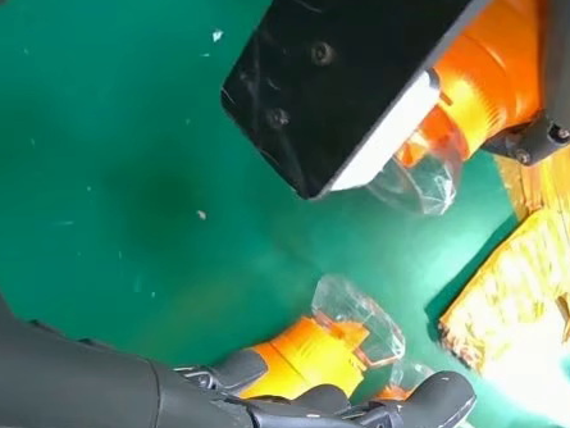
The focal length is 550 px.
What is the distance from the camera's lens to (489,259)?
0.414 meters

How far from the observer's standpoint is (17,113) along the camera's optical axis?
215mm

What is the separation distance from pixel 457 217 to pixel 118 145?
0.237m

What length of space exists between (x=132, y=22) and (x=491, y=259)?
0.308 metres

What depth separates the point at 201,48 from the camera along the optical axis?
0.793 ft

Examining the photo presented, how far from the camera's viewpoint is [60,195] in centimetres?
23.5

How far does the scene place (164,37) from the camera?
0.763 ft

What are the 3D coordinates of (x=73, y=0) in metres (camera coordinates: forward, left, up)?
(0.211, 0.075, 0.076)

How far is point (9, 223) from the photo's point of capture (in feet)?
0.750

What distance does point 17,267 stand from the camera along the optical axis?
237 mm

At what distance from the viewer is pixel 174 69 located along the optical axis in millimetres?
239

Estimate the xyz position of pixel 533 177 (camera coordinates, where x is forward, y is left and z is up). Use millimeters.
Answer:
(399, -185, 27)

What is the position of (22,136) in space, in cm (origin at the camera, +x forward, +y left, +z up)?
(21.9, 9.9, 2.9)

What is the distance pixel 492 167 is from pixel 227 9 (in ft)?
0.725

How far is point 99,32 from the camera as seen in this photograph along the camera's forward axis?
0.219m
